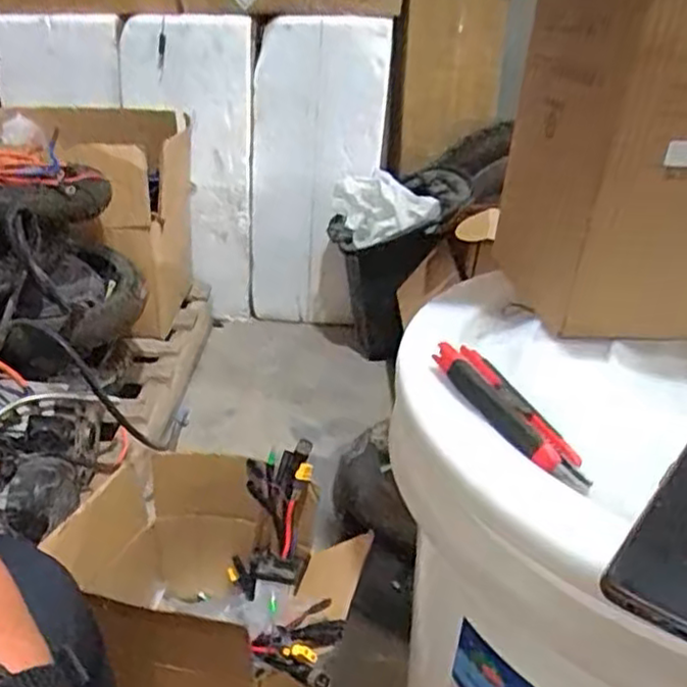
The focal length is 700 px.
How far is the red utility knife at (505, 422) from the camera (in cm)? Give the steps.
Edge pixels: (439, 343), (587, 492)
Actual size parallel to the image plane ≈ 13.3 cm
Size in the image = √((587 − 439)² + (492 − 343)²) = 210 px
Depth = focal length × actual size / size in the image = 700 × 13.3 / 210 = 44.3 cm
